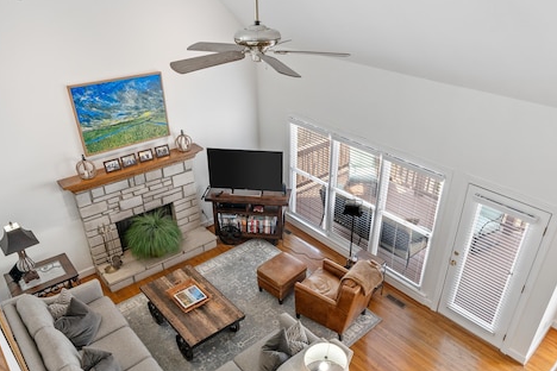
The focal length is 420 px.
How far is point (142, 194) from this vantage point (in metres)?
6.02

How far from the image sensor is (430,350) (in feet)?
15.6

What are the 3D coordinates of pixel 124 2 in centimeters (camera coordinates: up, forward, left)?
(214, 517, 181)

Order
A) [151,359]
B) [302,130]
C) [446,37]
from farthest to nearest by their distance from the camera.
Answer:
[302,130] > [151,359] > [446,37]

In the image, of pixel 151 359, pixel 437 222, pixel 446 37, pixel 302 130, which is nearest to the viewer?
pixel 446 37

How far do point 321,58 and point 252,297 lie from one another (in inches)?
128

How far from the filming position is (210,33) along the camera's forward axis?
19.4ft

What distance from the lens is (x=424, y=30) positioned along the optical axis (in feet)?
11.7

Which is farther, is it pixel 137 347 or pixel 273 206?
pixel 273 206

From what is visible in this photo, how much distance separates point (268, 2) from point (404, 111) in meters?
1.94

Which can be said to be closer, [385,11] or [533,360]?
[385,11]

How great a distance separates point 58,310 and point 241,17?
169 inches

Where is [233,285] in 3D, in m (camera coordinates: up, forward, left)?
(-1.38, 5.74, 0.61)

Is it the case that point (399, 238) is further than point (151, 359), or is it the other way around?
point (399, 238)

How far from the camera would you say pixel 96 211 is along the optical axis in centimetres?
565

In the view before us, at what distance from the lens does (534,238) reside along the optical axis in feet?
13.3

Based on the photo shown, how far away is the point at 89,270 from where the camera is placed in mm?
5972

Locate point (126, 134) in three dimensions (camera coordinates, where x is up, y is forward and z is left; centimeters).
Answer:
(66, 569, 200)

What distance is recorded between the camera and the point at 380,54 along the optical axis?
4.52 m

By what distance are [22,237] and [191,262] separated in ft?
7.45

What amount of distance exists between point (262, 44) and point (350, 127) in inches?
119

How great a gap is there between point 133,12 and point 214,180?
242cm

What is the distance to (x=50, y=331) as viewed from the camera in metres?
3.90
